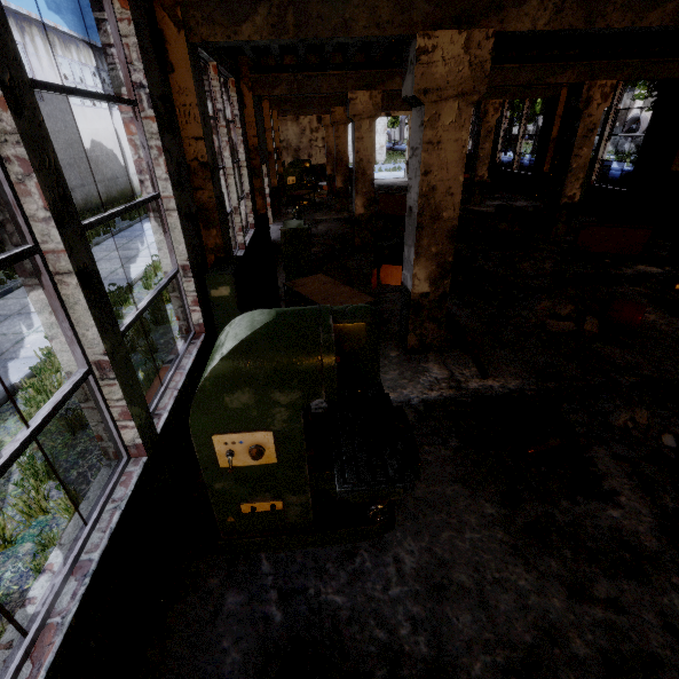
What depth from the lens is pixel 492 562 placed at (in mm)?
2983

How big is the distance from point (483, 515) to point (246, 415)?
239cm

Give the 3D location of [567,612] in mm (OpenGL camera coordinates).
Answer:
(1636, -1964, -2675)

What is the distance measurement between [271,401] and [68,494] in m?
2.74

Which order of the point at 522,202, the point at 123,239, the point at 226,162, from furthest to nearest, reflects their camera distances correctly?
the point at 522,202, the point at 123,239, the point at 226,162

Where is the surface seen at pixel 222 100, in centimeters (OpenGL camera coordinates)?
(-208, 423, -645)

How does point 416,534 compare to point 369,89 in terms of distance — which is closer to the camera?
point 416,534

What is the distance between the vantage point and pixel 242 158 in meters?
8.59

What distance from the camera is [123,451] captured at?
2.61m

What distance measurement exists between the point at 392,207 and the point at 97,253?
11.0 m

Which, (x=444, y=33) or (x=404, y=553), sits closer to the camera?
(x=404, y=553)

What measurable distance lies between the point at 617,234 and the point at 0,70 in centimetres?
1175

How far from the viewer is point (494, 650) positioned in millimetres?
2480

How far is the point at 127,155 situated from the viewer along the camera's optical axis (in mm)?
23760

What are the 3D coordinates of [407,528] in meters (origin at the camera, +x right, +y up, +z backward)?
(0.59, -1.67, -3.25)

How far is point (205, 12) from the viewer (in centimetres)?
360

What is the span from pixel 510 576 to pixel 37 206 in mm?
3971

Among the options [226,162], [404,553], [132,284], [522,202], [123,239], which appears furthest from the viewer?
[522,202]

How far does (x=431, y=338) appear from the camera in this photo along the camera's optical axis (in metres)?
5.63

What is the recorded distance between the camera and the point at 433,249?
4950 mm

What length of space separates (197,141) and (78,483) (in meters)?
3.97

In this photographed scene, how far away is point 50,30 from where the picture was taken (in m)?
17.0
